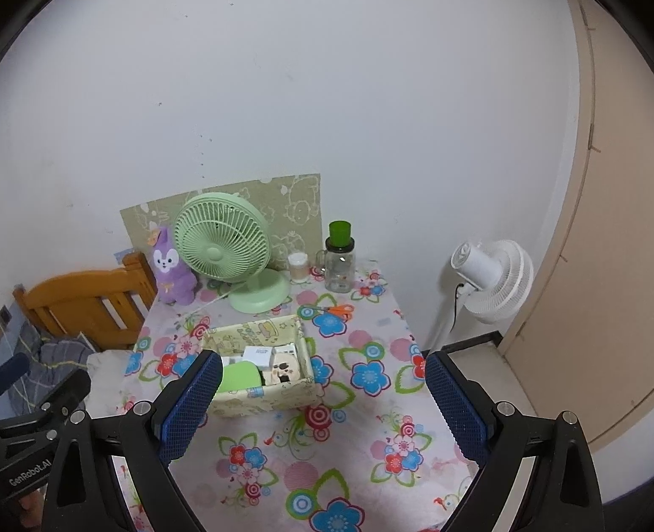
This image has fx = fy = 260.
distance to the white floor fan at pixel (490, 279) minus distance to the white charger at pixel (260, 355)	9.4 inches
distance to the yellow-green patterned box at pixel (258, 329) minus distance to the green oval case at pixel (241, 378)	3.0 inches
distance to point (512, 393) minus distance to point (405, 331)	18.2 inches
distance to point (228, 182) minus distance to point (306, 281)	-4.8 inches
